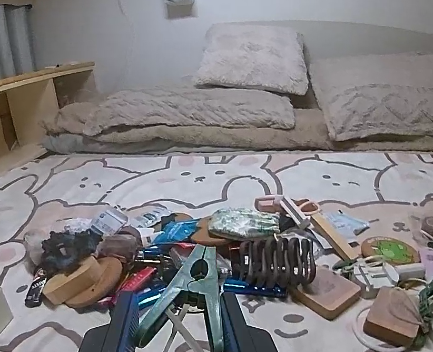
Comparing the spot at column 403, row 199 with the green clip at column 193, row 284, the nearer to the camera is the green clip at column 193, row 284.
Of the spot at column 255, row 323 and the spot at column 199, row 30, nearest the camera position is the spot at column 255, row 323.
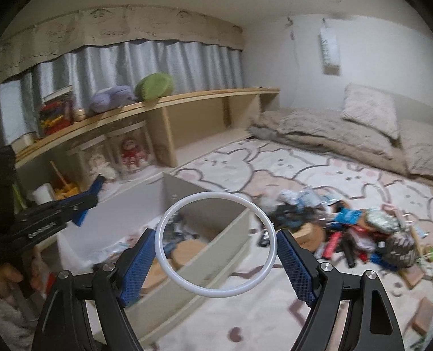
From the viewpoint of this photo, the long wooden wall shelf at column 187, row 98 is 65.8 cm away.
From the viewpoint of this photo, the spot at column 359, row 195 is 44.5 cm away.
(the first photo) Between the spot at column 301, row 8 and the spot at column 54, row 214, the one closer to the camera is the spot at column 54, row 214.
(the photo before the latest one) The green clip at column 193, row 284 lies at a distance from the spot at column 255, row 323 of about 25.8 cm.
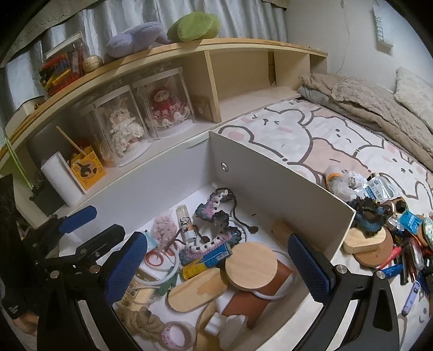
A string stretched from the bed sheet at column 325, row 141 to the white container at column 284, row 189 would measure 38.3 cm.
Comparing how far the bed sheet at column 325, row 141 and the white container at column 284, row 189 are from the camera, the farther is the bed sheet.
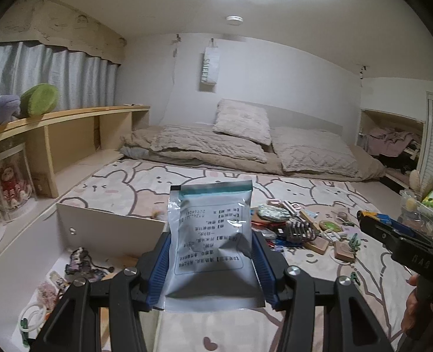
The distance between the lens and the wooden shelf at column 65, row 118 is 43.4 cm.
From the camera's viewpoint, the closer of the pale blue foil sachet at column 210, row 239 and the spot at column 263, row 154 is the pale blue foil sachet at column 210, row 239.
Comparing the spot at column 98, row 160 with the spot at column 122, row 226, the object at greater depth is the spot at column 98, row 160.
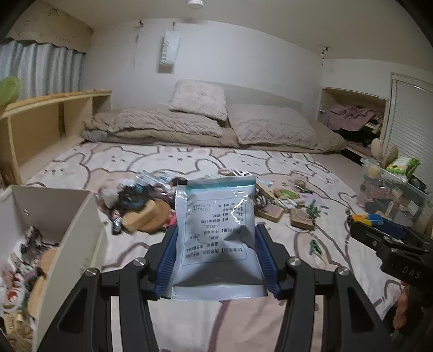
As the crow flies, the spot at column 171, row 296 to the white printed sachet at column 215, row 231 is 5.2 cm.
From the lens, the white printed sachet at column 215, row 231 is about 10.7 cm away.
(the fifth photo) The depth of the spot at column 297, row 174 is 75.1 cm.
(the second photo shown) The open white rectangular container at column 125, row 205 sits 37.3 cm from the camera.
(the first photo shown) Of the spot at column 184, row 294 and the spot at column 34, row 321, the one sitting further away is the spot at column 34, row 321.
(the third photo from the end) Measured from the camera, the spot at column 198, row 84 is 45.6 cm away.
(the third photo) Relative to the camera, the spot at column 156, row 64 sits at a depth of 36.9 cm.
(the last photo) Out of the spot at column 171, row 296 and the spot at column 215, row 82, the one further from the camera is the spot at column 215, row 82.
